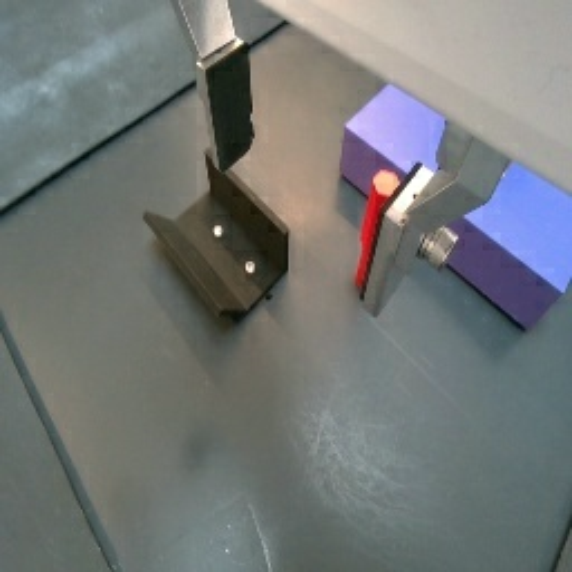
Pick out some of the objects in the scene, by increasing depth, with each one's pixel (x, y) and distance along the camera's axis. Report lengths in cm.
1. purple rectangular block: [515, 251]; 29.7 cm
2. black metal bracket: [229, 244]; 36.3 cm

